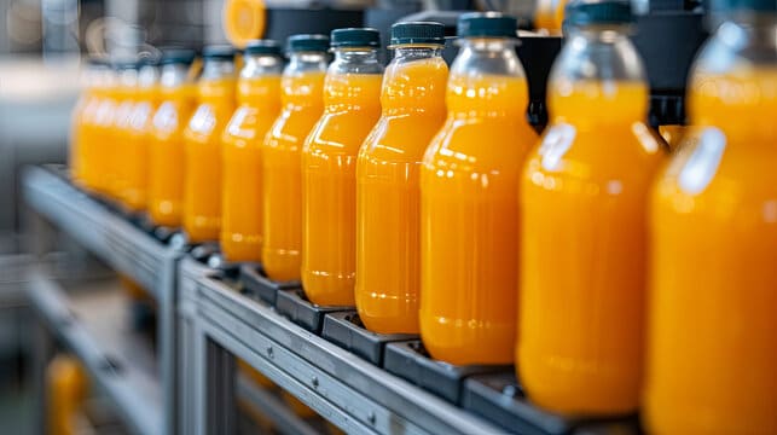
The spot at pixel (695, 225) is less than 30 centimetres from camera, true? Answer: no
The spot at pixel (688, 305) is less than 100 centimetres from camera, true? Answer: yes
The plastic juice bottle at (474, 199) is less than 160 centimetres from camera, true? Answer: yes
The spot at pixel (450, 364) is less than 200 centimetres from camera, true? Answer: yes
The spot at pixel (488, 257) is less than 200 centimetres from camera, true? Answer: yes
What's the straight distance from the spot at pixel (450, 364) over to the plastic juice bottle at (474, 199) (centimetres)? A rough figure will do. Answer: I'd say 11 centimetres.
